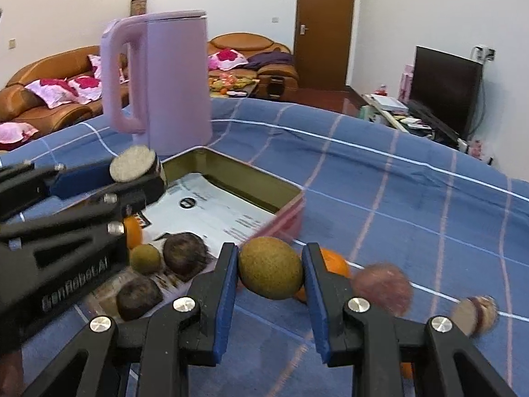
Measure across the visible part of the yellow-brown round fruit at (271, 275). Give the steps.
True span ≈ 2.5 cm
Edge pixels: (271, 237), (271, 299)
Span in the image = 299 − 237 = 62 px
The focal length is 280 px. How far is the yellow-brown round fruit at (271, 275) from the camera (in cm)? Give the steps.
Depth = focal length × true span / span in the image = 280 × 2.5 / 62 = 11.3 cm
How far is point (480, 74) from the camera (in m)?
1.074
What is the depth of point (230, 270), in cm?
9.8
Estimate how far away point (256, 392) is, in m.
0.135
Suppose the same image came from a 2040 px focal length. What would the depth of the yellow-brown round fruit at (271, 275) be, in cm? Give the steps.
Depth = focal length × true span / span in the image = 2040 × 2.5 / 62 = 82.3 cm
